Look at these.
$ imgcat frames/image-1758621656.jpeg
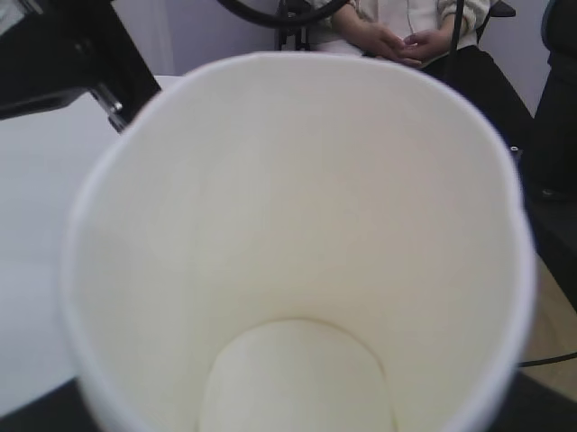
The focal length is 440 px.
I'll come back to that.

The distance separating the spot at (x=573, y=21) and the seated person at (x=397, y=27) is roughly 1018 mm.
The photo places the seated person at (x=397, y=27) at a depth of 1285 mm.
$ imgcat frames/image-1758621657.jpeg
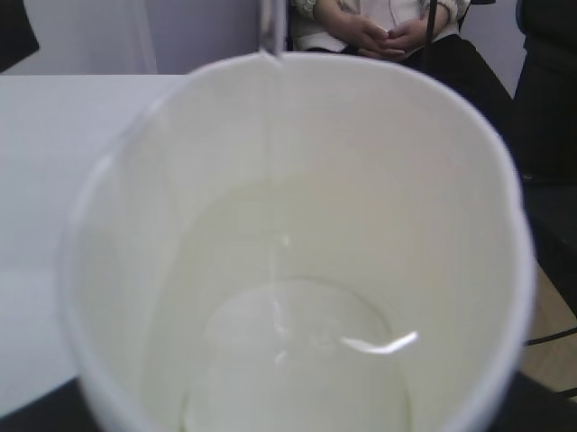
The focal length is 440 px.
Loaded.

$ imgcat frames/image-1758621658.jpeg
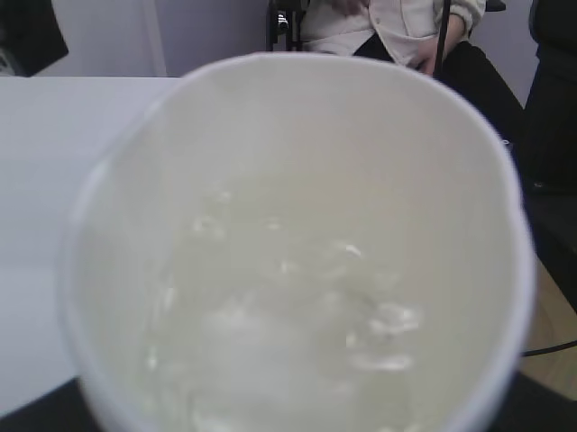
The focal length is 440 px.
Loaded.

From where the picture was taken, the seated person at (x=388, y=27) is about 1115 mm away.
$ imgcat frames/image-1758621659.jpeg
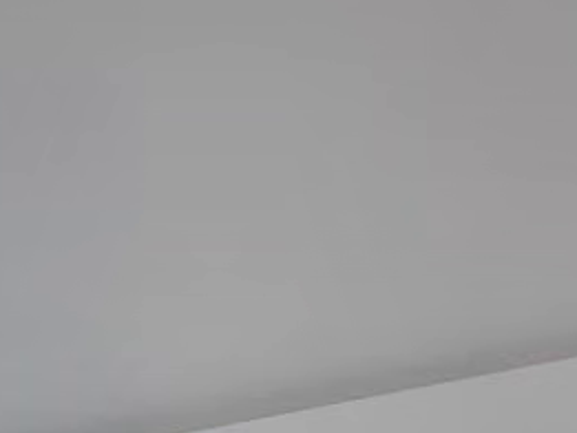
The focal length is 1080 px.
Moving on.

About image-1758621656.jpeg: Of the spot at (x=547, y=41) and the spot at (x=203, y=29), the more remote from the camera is the spot at (x=203, y=29).
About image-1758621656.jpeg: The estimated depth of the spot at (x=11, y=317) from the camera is 308 mm.
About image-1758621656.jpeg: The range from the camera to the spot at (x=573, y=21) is 339 mm.
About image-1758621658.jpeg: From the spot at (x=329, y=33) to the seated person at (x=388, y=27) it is 152 mm.
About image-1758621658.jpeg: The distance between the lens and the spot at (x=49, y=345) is 283 mm.
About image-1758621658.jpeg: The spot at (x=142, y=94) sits 609 mm from the camera.
